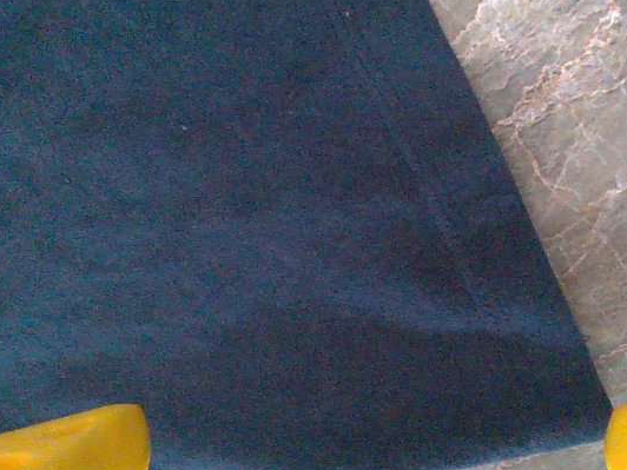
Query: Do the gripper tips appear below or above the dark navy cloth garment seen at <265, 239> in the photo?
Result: In the photo, the gripper tips are below the dark navy cloth garment seen at <265, 239>.
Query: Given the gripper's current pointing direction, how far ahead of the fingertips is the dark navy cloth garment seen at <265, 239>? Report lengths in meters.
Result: About 0.053 meters along the axis.
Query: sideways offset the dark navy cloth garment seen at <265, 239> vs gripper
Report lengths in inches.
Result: Probably 1.3 inches to the left.
